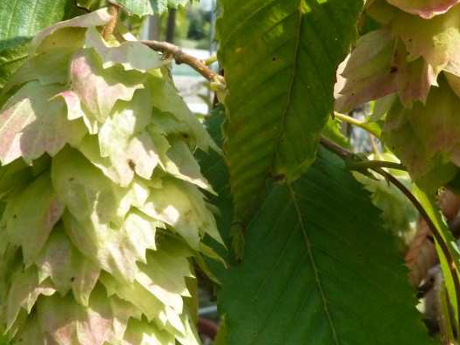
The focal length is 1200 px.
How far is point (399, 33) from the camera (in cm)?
16.0
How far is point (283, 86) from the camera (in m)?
0.162
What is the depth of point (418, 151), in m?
0.165
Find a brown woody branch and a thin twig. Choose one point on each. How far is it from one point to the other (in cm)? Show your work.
Brown woody branch: pixel (186, 59), depth ≈ 17.9 cm
Thin twig: pixel (430, 225), depth ≈ 18.4 cm
Offset in the image plane ≈ 4.5 cm
Depth offset = 18.4 − 17.9 = 0.5 cm
Straight-line distance = √(offset in the image plane² + depth offset²) = √(4.5² + 0.5²) = 4.5 cm
